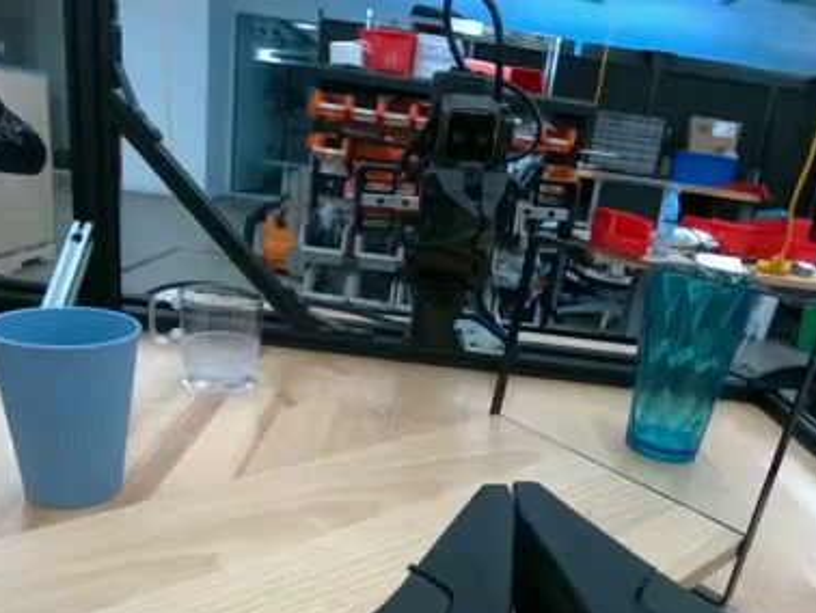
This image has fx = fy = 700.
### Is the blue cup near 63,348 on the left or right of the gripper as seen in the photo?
Left

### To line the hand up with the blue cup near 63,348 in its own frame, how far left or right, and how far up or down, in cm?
Left: 21.1 centimetres and down: 5.2 centimetres

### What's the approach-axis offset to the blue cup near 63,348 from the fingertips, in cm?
Roughly 25.8 centimetres

